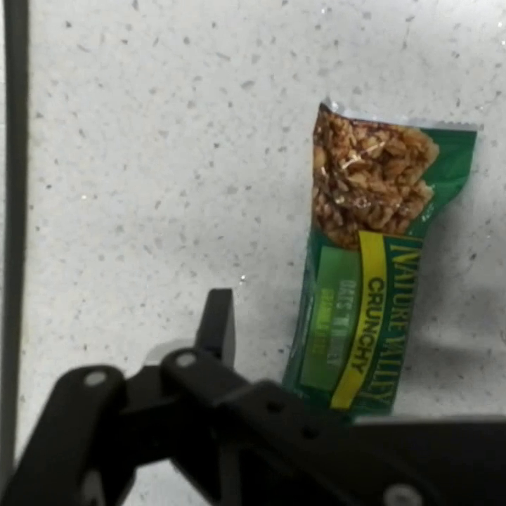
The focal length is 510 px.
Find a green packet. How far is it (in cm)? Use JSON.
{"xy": [391, 171], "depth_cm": 16.9}
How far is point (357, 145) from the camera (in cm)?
16.9
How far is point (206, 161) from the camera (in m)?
0.184
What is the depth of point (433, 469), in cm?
8.3
